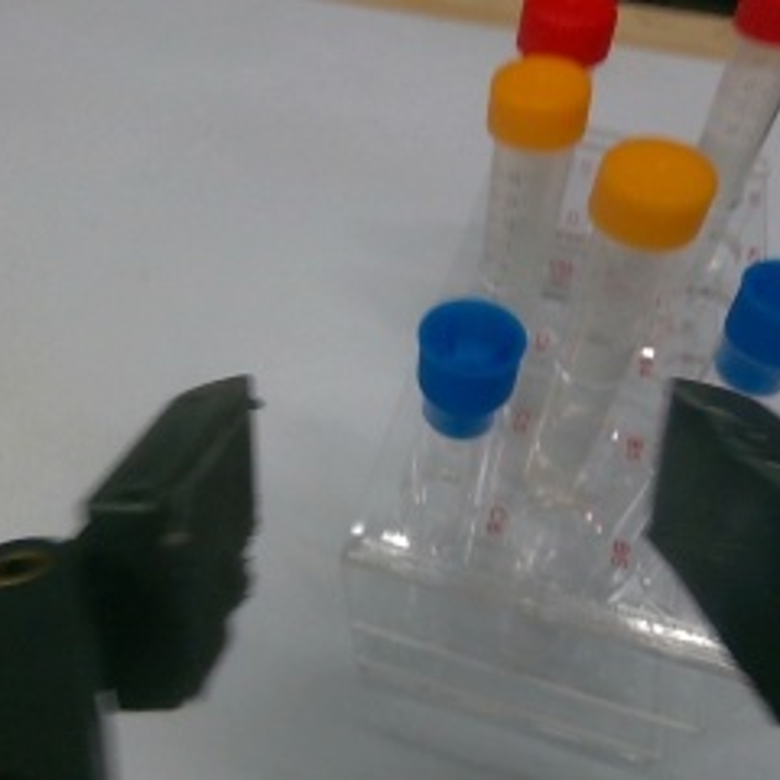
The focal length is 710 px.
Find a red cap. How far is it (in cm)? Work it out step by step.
Pixel: (576, 40)
Opposite edges: (518, 34), (612, 34)
Apparent size = 612 - 518 = 94 px
Real size: about 2.0 cm
Distance = focal length * real size / apparent size = 710 * 2.0 / 94 = 15.1 cm
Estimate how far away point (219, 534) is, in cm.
7.7
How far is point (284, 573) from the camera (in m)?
0.206
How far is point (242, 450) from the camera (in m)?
0.087
